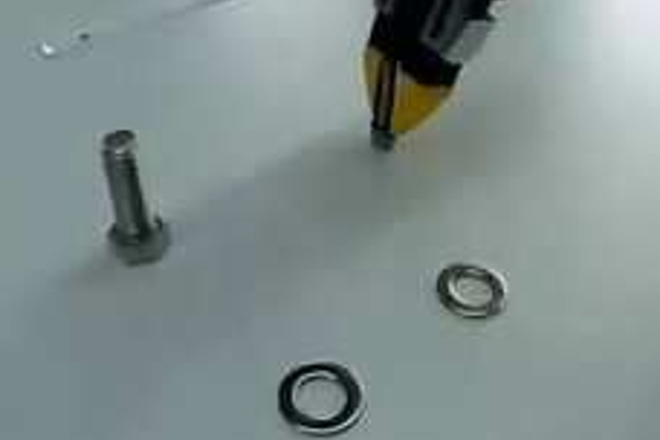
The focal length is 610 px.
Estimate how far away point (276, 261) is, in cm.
30.5
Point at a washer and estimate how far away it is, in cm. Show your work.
Location: (305, 374)
Edge pixels: (279, 399), (363, 399)
Span in pixels = 363 - 279 = 84 px
Actual span ≈ 3.4 cm
Depth = focal length × actual span / span in pixels = 610 × 3.4 / 84 = 24.7 cm
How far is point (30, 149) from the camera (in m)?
0.373
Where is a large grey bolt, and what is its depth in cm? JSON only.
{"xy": [137, 235], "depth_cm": 29.4}
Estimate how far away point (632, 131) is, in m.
0.429
